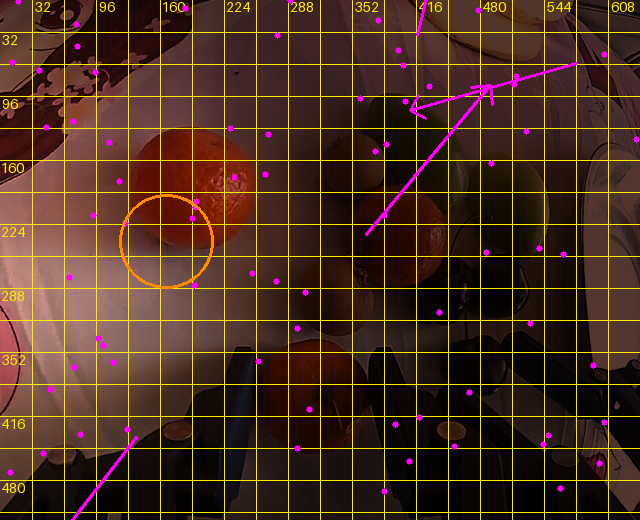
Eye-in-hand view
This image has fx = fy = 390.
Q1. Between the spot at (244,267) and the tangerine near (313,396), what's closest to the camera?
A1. tangerine near (313,396)

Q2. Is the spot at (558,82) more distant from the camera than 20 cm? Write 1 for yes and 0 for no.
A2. 1

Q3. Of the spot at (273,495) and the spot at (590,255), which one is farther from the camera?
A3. spot at (590,255)

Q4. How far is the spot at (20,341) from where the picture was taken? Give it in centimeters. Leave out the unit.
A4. 9.6

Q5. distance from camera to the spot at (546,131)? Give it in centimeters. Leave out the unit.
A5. 22.2

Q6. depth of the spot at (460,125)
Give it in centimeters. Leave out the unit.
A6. 18.9

